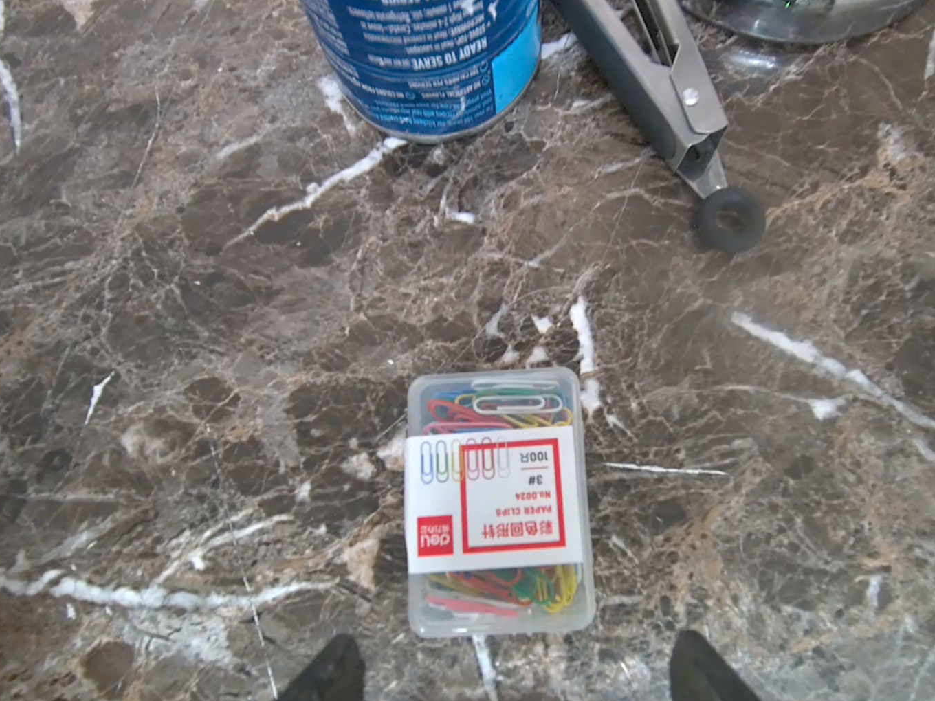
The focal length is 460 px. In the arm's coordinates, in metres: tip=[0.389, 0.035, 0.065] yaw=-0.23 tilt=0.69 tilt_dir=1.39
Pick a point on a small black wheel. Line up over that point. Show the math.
Small black wheel: at (731, 216)
Spot straight below the gripper: (523, 624)
Offset right in the image ~ 0.073 m
Offset up in the image ~ 0.125 m
Image right, in the arm's axes = (cos(yaw), sin(yaw)) = (cos(-0.23), sin(-0.23)) = (0.974, -0.228)
Image up, in the arm's axes = (-sin(yaw), cos(yaw)) = (0.228, 0.974)
Move = offset right * image right + offset up * image up = 0.073 * (0.974, -0.228) + 0.125 * (0.228, 0.974) = (0.100, 0.105) m
New position = tip + move = (0.389, 0.035) + (0.100, 0.105) = (0.489, 0.140) m
Distance to move = sqrt(0.100**2 + 0.105**2) = 0.145 m
Lined up before moving (within 0.02 m)? 0.145 >= 0.02, so no
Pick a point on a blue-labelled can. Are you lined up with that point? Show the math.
Blue-labelled can: at (433, 55)
Spot straight below the gripper: (523, 624)
Offset right in the image ~ -0.028 m
Offset up in the image ~ 0.158 m
Image right, in the arm's axes = (cos(yaw), sin(yaw)) = (cos(-0.23), sin(-0.23)) = (0.974, -0.228)
Image up, in the arm's axes = (-sin(yaw), cos(yaw)) = (0.228, 0.974)
Move = offset right * image right + offset up * image up = -0.028 * (0.974, -0.228) + 0.158 * (0.228, 0.974) = (0.009, 0.160) m
New position = tip + move = (0.389, 0.035) + (0.009, 0.160) = (0.398, 0.195) m
Distance to move = sqrt(0.009**2 + 0.160**2) = 0.160 m
Lined up (within 0.02 m)? 0.160 >= 0.02, so no
